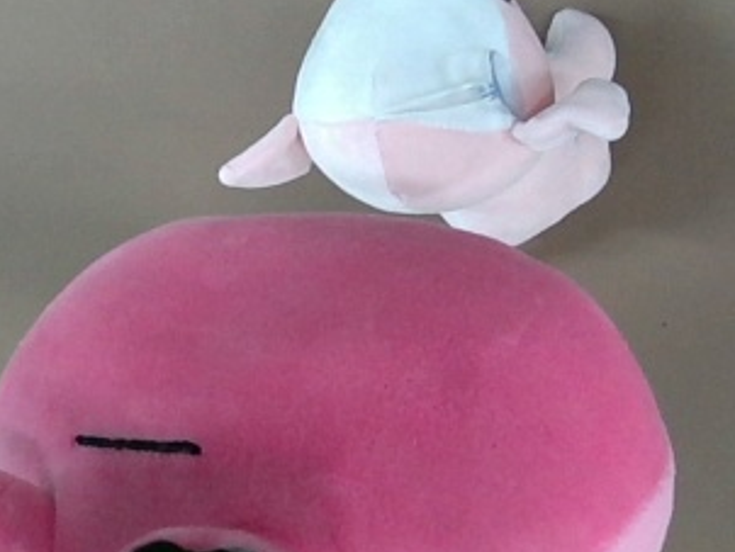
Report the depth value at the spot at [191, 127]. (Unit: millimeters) about 604 millimeters
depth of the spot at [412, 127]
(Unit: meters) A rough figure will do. about 0.35 meters
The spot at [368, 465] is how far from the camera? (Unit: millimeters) about 179 millimeters
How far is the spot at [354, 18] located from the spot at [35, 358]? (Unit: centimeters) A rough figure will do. about 21 centimeters
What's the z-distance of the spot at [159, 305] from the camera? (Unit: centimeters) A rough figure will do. about 20 centimeters
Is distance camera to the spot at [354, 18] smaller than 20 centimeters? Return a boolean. false
